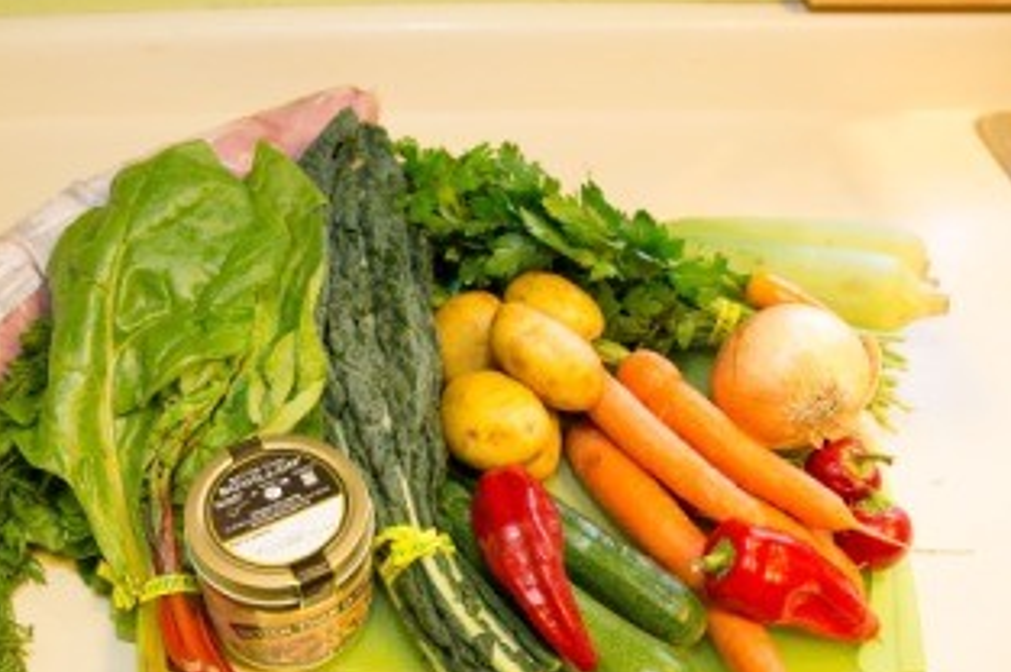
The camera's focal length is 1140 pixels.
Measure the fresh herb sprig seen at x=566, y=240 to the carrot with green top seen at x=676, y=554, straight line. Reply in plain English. The distance separating the fresh herb sprig seen at x=566, y=240 and the carrot with green top seen at x=676, y=554 is roughly 184 mm.
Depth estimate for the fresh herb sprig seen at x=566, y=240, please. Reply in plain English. The distance between the lens and the fresh herb sprig seen at x=566, y=240 is 648 mm.
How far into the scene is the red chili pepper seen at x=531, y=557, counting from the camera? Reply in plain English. In this image, the depth of the red chili pepper seen at x=531, y=557 is roughly 541 mm.
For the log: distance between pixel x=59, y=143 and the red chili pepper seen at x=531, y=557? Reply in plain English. Between pixel x=59, y=143 and the red chili pepper seen at x=531, y=557, the distance is 529 mm.
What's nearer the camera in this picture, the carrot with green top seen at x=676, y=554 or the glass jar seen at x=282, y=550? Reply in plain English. The carrot with green top seen at x=676, y=554 and the glass jar seen at x=282, y=550 differ in depth, and the closer of them is the glass jar.
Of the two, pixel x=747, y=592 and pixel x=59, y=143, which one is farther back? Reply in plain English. From the camera's viewpoint, the farther of pixel x=747, y=592 and pixel x=59, y=143 is pixel x=59, y=143.
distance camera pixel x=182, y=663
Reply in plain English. The estimated depth of pixel x=182, y=663 from the camera is 521 mm.
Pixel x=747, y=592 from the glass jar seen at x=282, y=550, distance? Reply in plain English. The glass jar seen at x=282, y=550 lies at a distance from pixel x=747, y=592 of about 221 mm.
